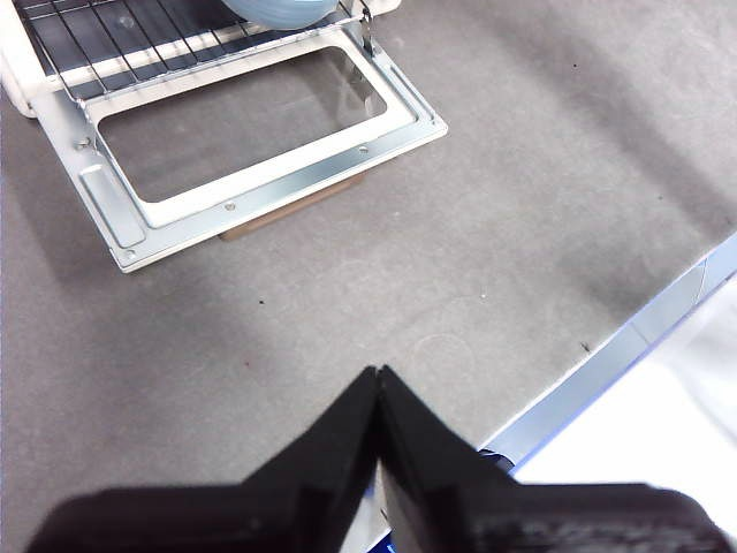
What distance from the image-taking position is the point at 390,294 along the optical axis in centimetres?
43.1

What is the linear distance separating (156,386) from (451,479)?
32.9cm

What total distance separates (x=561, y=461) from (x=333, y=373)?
187 millimetres

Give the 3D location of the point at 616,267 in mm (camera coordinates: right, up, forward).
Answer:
(225, 9, 494)

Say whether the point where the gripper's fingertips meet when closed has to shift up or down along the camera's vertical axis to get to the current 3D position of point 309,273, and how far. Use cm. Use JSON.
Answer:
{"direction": "up", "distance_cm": 3.3}

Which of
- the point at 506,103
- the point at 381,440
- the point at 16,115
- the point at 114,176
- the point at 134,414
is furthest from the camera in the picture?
the point at 506,103

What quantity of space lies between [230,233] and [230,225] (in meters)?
0.05

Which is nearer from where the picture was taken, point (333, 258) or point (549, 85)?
point (333, 258)

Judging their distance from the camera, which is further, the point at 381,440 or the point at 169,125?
the point at 169,125

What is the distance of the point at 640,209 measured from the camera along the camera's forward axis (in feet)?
1.75

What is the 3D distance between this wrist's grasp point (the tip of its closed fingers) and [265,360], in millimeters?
277

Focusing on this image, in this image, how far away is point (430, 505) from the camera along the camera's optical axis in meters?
0.07

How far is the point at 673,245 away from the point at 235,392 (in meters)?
0.43

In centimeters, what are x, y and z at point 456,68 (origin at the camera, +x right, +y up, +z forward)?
(8.5, 22.4, 56.2)

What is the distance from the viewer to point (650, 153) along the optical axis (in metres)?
0.57

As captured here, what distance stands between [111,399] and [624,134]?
55.4 centimetres

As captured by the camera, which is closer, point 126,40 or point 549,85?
point 126,40

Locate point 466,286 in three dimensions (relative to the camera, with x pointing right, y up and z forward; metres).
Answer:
(0.078, -0.008, 0.450)

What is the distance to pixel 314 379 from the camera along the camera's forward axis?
38.7cm

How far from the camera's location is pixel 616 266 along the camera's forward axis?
494 mm

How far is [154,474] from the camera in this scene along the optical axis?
0.34 m

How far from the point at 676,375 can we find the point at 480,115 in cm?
30.6

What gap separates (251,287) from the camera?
1.338 ft

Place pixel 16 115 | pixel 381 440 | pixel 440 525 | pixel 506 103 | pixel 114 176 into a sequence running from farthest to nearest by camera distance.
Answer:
pixel 506 103
pixel 16 115
pixel 114 176
pixel 381 440
pixel 440 525

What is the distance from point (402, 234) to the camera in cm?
45.9

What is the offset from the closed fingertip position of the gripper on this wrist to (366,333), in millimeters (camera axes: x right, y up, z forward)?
(-9, -15, 288)

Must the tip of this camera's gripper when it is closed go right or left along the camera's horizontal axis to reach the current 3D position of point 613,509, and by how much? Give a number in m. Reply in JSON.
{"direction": "right", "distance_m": 0.023}
